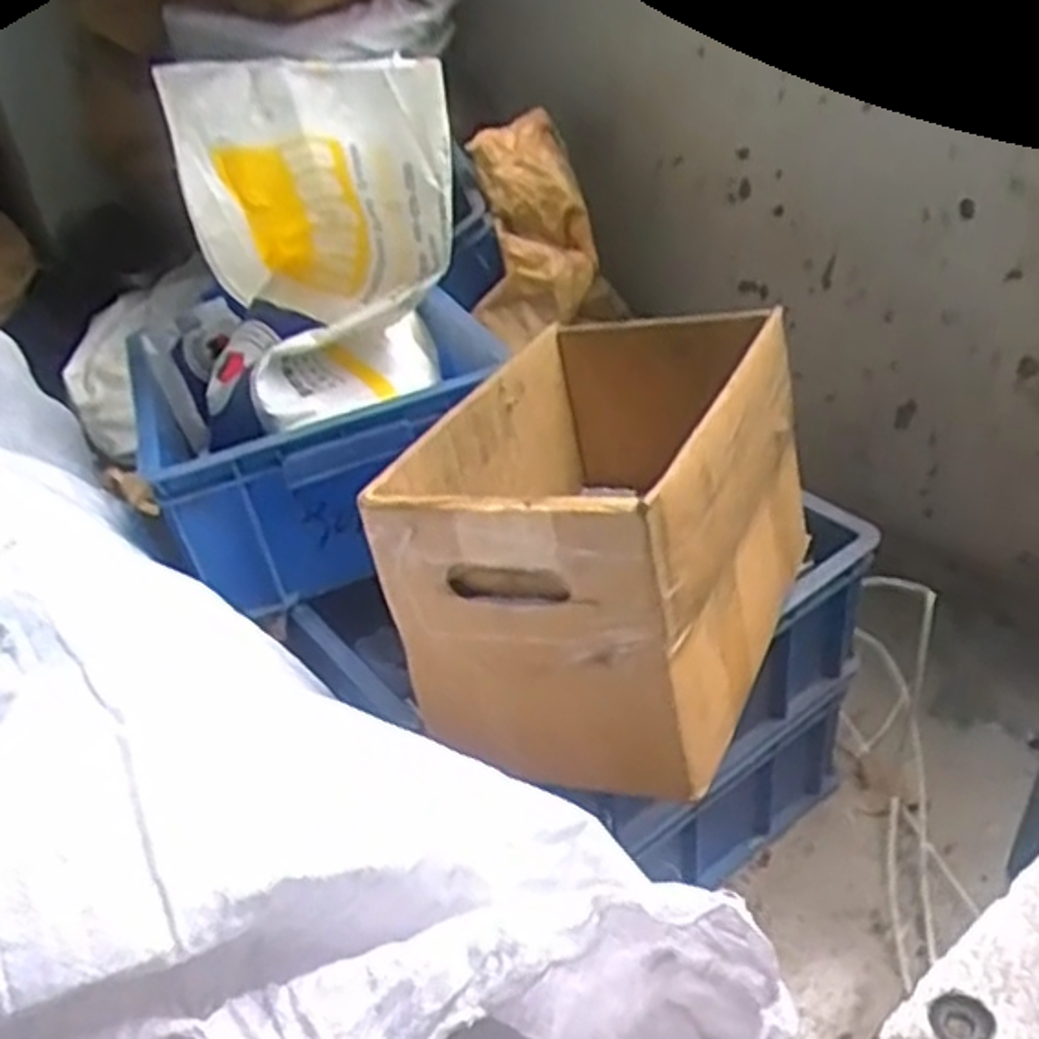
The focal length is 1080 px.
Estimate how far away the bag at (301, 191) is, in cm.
86.6
